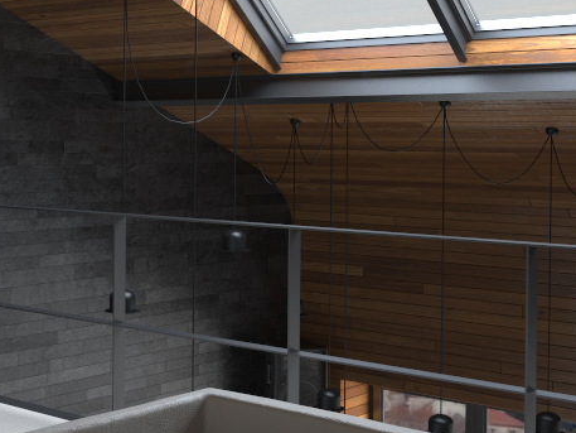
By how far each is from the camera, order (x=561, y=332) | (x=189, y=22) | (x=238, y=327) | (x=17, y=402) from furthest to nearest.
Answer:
(x=238, y=327) → (x=561, y=332) → (x=189, y=22) → (x=17, y=402)

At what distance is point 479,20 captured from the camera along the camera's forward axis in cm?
648

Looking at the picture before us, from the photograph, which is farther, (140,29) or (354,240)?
(354,240)

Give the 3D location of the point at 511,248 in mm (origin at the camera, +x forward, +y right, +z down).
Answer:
(8731, 1664, 229)

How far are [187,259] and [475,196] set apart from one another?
2.24 meters

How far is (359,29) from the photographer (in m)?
6.94

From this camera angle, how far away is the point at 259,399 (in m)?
2.84

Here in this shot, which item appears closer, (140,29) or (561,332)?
(140,29)

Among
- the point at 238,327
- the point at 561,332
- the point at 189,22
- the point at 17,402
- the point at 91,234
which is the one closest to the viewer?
the point at 17,402

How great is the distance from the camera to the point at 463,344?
354 inches

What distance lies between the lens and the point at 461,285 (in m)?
8.99

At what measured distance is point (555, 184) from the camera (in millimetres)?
8078

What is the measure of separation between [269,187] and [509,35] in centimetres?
358

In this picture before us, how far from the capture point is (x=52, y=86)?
7.50m

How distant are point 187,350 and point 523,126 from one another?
10.5 feet

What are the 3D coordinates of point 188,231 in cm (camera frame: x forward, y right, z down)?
(875, -78, 12)

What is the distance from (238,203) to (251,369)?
1.40 m

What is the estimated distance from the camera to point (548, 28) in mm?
6246

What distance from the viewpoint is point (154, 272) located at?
845cm

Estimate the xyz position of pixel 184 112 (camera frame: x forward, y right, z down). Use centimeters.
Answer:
(842, -78, -78)

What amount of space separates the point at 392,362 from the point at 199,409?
261 inches

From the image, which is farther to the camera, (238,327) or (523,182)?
(238,327)

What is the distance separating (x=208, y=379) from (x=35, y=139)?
266 cm
